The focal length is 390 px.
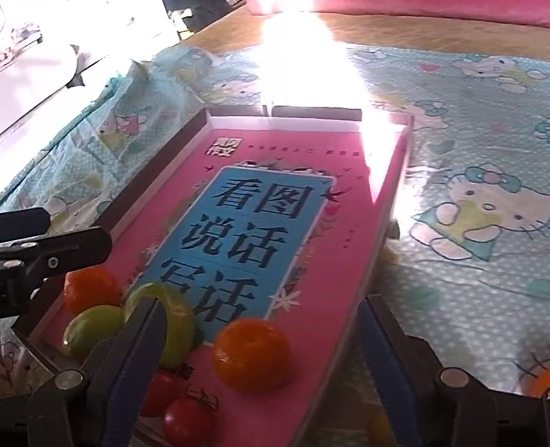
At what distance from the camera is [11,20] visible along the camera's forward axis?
1.005 m

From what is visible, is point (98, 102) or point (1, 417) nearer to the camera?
point (1, 417)

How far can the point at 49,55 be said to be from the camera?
1.042m

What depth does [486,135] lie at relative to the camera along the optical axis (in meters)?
0.319

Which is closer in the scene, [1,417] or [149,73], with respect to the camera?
[1,417]

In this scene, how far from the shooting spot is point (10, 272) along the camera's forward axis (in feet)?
0.364

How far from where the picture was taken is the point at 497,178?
278mm

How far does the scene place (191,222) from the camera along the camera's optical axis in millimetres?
312

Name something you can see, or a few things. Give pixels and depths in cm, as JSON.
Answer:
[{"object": "shallow box tray", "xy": [169, 157], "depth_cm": 36.3}]

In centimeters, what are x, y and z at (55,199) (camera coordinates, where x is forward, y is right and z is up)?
(38.8, -25.1, 2.5)

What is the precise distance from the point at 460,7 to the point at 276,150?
0.506 m

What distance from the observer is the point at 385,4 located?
632 mm

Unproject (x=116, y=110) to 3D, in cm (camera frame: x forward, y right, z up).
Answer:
(49.0, -22.2, 15.6)

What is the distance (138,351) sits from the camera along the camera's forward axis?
93 millimetres

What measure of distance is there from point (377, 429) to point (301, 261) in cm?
12.5

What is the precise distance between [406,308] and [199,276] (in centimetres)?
14.3

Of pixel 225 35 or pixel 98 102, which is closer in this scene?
pixel 98 102

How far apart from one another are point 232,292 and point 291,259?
4.6 cm
